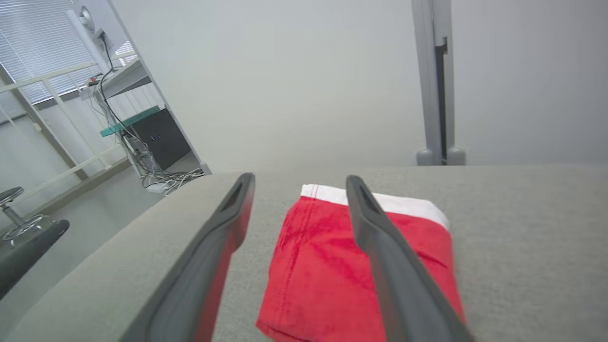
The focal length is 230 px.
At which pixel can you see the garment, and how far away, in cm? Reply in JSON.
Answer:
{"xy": [323, 270], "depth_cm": 19.4}

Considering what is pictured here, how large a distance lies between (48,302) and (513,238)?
636 mm

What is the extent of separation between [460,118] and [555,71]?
0.586 feet

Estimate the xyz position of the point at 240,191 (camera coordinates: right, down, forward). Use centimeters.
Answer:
(-2.4, 0.9, 9.4)

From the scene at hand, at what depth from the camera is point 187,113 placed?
3.323 feet

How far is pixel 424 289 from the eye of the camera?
58mm

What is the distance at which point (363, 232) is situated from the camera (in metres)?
0.08

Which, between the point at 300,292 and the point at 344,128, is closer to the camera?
the point at 300,292

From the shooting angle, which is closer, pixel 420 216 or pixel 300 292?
pixel 300 292

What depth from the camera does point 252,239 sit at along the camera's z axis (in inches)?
12.68

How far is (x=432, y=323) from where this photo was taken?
5.2cm

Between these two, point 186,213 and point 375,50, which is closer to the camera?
point 186,213

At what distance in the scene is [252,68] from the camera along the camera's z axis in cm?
72.9

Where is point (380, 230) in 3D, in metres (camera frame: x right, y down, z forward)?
(0.026, 0.020, 0.076)

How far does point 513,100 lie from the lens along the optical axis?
0.48 m

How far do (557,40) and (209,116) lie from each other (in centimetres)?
101.2

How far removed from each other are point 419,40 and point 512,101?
0.776 feet

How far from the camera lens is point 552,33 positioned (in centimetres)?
39.6
